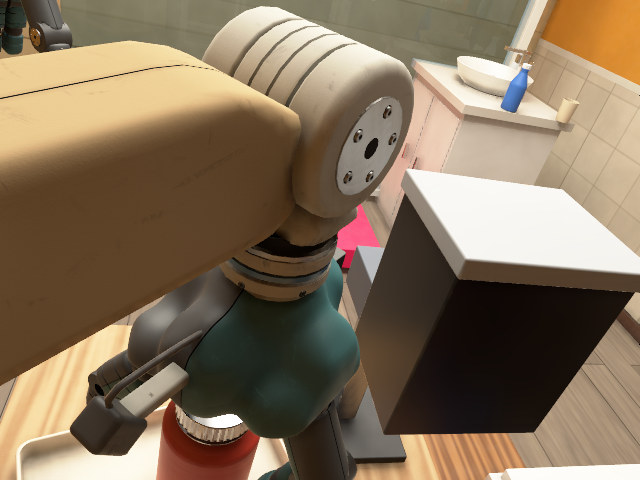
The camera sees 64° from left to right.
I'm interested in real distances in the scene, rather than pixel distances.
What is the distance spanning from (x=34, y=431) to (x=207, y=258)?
1.662 feet

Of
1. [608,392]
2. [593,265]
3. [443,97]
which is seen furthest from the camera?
[443,97]

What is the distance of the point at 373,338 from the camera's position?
402mm

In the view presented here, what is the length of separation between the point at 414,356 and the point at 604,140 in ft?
9.36

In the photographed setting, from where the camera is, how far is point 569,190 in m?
2.92

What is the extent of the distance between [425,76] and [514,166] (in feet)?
1.97

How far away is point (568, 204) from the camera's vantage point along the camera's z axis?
37.6 cm

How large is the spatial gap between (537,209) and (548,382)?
0.12 meters

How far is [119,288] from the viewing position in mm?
149

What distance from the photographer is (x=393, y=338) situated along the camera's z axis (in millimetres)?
366

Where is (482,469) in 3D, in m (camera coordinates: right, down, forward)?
(0.340, 0.481, 1.062)

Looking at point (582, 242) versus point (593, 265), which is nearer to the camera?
point (593, 265)

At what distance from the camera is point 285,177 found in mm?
187

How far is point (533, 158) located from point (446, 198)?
7.120 ft

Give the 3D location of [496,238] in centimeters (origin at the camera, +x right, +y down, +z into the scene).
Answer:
(10.6, -0.1, 30.4)

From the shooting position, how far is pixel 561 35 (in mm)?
3100

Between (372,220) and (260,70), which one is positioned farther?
(372,220)

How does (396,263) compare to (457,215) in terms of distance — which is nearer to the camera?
(457,215)

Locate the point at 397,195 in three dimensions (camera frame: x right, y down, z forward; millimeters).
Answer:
(409, -235, 2679)

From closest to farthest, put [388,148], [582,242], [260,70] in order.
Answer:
[260,70]
[388,148]
[582,242]

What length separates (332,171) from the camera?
0.637ft

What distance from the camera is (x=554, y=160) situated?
3.06 metres
